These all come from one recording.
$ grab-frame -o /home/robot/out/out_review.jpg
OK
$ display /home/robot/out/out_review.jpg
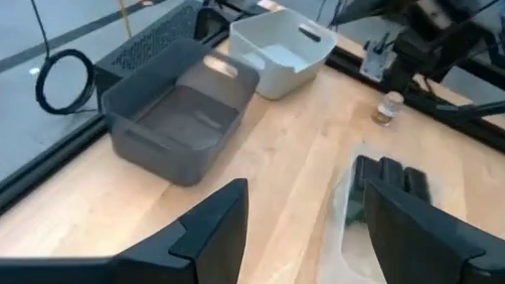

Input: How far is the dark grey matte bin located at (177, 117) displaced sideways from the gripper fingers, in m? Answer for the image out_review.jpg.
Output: left by 0.158 m
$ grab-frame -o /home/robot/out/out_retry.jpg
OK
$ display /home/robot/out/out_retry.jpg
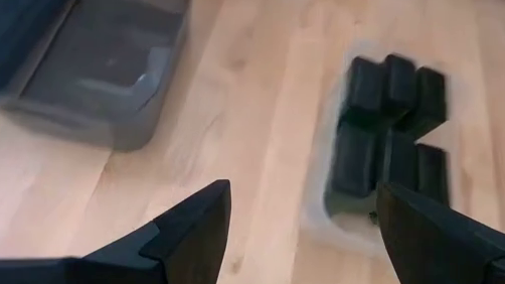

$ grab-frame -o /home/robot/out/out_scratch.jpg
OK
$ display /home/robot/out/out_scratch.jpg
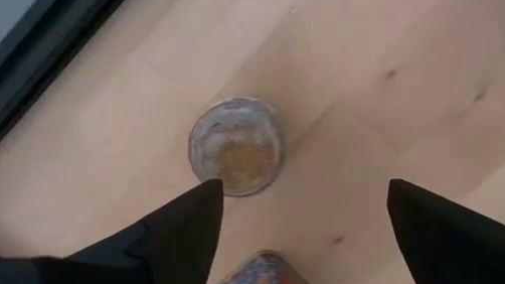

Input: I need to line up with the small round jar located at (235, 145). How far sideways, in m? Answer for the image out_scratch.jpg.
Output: left by 0.024 m
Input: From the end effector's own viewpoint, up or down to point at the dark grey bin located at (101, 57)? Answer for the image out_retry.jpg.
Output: up
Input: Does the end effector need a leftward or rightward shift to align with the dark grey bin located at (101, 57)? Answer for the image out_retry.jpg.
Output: left
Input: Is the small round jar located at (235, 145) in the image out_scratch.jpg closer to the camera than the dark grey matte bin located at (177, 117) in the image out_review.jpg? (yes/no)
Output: yes
